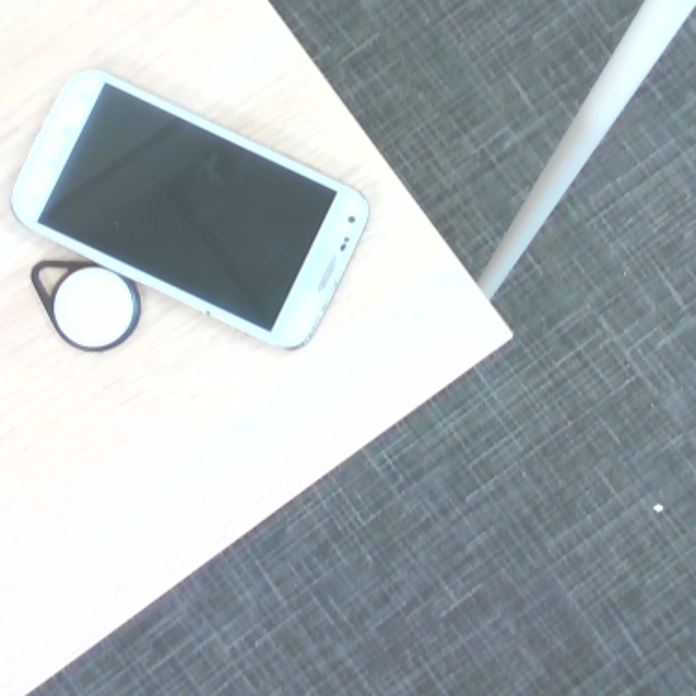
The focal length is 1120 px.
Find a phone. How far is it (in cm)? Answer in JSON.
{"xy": [198, 206], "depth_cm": 43.1}
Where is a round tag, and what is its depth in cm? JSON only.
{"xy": [95, 308], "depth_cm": 43.5}
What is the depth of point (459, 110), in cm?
125.2
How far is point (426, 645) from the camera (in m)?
1.20
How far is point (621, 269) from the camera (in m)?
1.22
